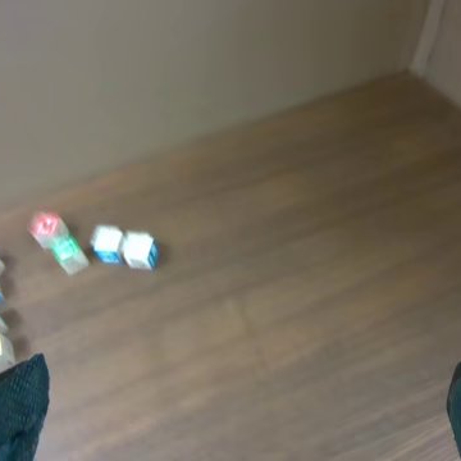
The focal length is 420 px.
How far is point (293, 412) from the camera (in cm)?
41.8
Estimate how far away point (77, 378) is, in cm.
45.3
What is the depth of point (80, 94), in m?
0.538
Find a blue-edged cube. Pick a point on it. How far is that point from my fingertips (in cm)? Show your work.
Where the fingertips would meet: at (247, 381), depth ~ 9.5 cm
Blue-edged cube: at (108, 236), depth ~ 53.5 cm
Forward = object depth - fingertip depth = 53.5 - 9.5 = 44.0 cm
Right of the fingertips ~ -18.1 cm
Down from the fingertips ~ -2.6 cm
Straight-line distance = sqrt(forward**2 + right**2 + down**2) = sqrt(44.0**2 + (-18.1)**2 + (-2.6)**2) = 47.6 cm
